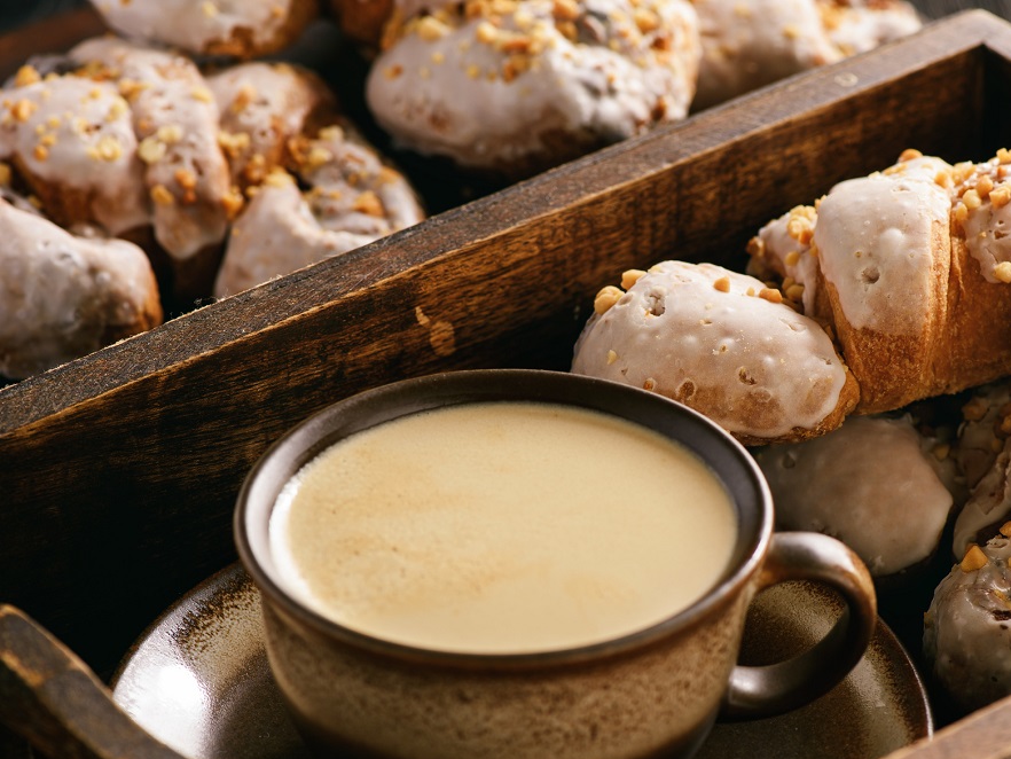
**How far is point column 276, row 52 away from the ceramic cup at pixel column 548, row 695? (in cm) Answer in JSON.**
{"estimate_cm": 28.8}

**How far is point column 872, row 358 away from point column 198, row 101? (in cm) Answer in JSON.**
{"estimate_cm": 20.6}

**Given the ceramic cup and point column 872, row 358, return the one closer to the camera. Answer in JSON.**
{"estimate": "ceramic cup"}

**How far is point column 649, row 295 from me, looking through this camera? (in cm) Answer in JSON.**
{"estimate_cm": 47.1}

**What's the depth of point column 276, row 52 in this frame? (in cm) Answer in JSON.**
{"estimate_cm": 60.2}

**Depth to point column 198, row 101, please. (in cm) Answer in JSON.**
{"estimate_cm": 56.4}

